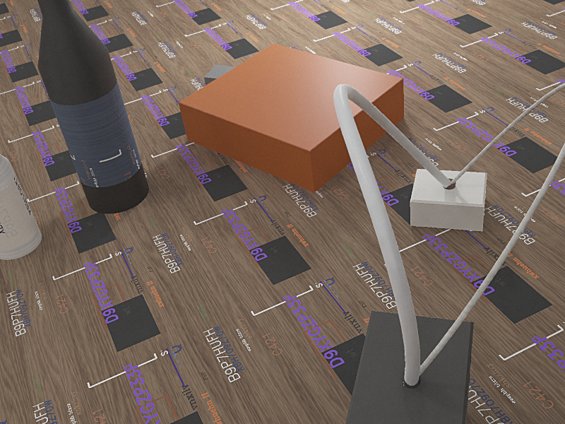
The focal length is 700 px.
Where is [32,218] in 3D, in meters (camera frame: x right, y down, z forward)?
(-0.285, 0.008, 0.802)

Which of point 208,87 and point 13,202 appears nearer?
point 13,202

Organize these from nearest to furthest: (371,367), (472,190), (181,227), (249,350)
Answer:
(371,367)
(249,350)
(472,190)
(181,227)

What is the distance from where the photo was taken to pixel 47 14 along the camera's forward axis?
712 mm

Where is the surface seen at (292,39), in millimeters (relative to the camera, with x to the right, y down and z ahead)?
(16, -283, 1157)

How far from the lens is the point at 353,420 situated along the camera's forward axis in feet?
1.494

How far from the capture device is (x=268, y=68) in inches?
37.72

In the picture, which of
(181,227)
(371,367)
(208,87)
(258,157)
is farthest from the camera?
(208,87)

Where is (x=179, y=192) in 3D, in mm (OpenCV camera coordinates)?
(-126, -24, 861)

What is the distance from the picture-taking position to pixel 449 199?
731mm

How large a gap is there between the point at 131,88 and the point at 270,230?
0.435 metres

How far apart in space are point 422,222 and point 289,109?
0.229 m

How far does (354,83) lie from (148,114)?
0.312m

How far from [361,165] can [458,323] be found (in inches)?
4.86

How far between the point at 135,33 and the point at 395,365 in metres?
0.943

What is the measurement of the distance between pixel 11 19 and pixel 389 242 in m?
1.231

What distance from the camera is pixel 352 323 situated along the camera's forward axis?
664mm

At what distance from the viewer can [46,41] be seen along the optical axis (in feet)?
2.374

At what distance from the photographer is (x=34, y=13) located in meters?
1.391

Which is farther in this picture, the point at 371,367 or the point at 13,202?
the point at 13,202

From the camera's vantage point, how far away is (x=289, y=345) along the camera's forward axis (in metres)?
0.651

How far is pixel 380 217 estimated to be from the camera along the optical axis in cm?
37.6
